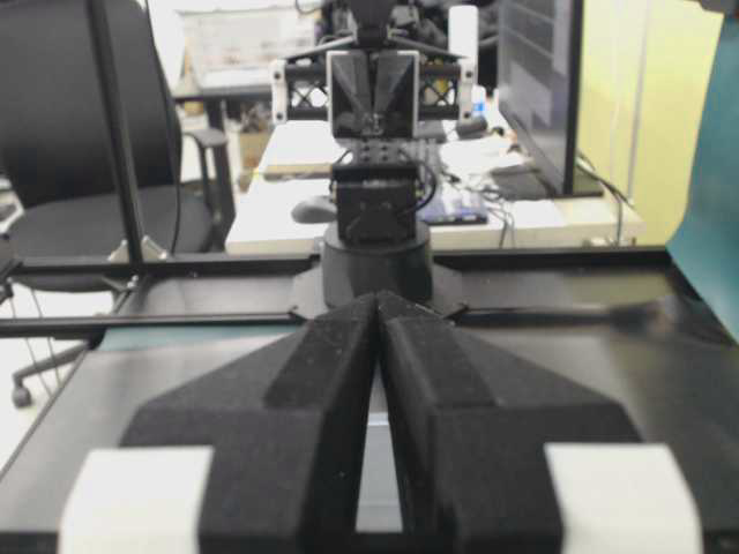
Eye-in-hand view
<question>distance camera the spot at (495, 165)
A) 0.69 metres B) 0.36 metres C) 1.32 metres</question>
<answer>C</answer>
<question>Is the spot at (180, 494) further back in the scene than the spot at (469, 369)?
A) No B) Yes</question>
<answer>A</answer>
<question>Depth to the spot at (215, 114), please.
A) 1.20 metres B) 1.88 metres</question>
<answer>B</answer>
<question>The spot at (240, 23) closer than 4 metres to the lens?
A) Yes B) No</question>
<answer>A</answer>
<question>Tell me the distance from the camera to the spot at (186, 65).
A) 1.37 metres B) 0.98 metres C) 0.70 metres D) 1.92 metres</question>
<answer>D</answer>
